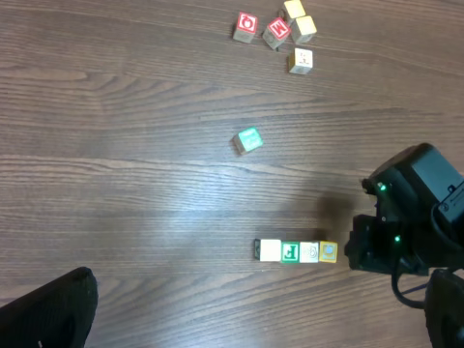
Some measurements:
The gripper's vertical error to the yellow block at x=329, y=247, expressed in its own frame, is 23.6 cm down.
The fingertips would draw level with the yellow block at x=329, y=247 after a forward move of 30.7 cm.
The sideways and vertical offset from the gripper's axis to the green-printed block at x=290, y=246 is 4.9 cm to the right and 22.3 cm down.
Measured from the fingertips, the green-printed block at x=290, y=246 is 37.2 cm away.
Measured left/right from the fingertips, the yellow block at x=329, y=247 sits 11.0 cm to the right.
